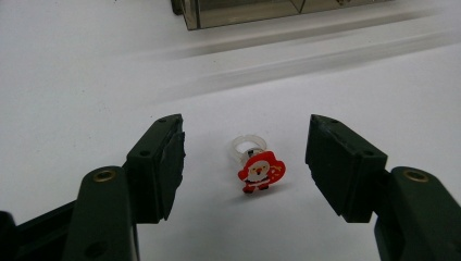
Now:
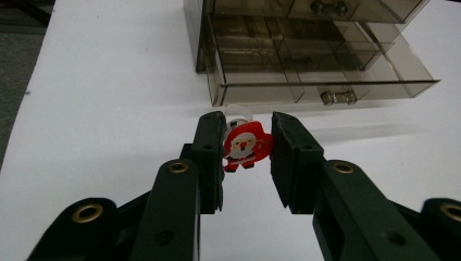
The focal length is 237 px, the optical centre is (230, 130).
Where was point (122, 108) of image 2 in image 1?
[84, 62]
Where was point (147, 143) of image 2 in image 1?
[115, 94]
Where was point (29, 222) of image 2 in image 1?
out of view
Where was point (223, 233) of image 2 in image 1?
[221, 188]
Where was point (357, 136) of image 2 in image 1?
[391, 53]
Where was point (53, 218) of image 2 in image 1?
out of view
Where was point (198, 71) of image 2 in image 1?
[175, 11]
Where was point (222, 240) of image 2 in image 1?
[221, 198]
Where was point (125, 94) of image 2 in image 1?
[88, 47]
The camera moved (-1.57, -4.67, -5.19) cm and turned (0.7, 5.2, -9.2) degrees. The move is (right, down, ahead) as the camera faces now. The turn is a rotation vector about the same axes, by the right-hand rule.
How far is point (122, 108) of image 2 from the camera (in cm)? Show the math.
Same point in image 1: (84, 62)
Lens distortion: small
Without the rotation = (84, 62) rotated by (-0.7, -5.2, 9.2) degrees = (67, 36)
Parallax in y = 36 - 108 = -72 px
Pixels from centre = 36 - 130 = -94 px
Depth = (focal length · move down - pixels from centre · move ahead) / parallax = (237 · (-4.67) - (-94) · (-5.19)) / (-72) = (-1106.79 - 487.86) / (-72) = -1594.65 / (-72) = 22.1 cm
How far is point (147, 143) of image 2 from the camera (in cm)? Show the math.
Same point in image 1: (115, 94)
Lens distortion: small
Without the rotation = (115, 94) rotated by (-0.7, -5.2, 9.2) degrees = (95, 75)
Parallax in y = 75 - 143 = -68 px
Pixels from centre = 75 - 130 = -55 px
Depth = (focal length · move down - pixels from centre · move ahead) / parallax = (237 · (-4.67) - (-55) · (-5.19)) / (-68) = (-1106.79 - 285.45) / (-68) = -1392.24 / (-68) = 20.5 cm
